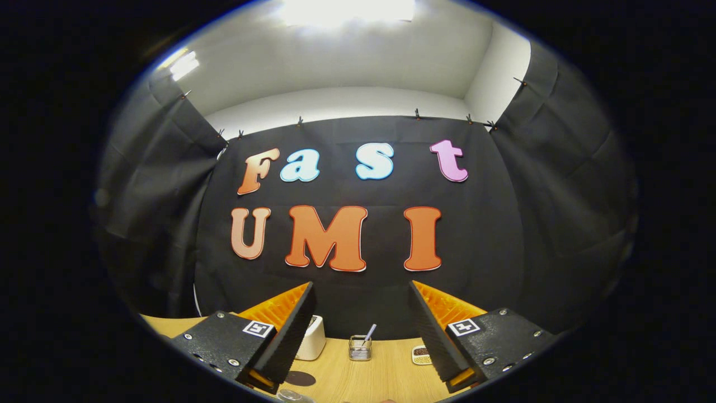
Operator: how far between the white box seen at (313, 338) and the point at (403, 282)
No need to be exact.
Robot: 40 centimetres
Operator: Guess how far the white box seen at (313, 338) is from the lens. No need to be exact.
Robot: 39 centimetres
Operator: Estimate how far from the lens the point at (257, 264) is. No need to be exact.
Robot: 71 centimetres
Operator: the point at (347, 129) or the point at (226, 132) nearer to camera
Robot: the point at (347, 129)
